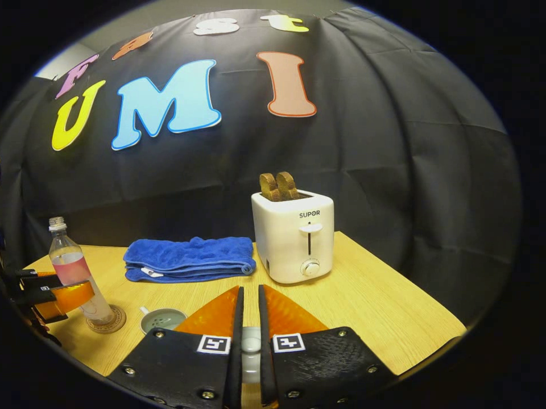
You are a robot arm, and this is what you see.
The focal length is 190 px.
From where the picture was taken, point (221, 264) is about 0.335 m away.
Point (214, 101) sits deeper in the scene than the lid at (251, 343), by 0.344 m.
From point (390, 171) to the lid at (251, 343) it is 0.567 m.
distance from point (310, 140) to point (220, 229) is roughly 0.395 m
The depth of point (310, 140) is 0.499 m.
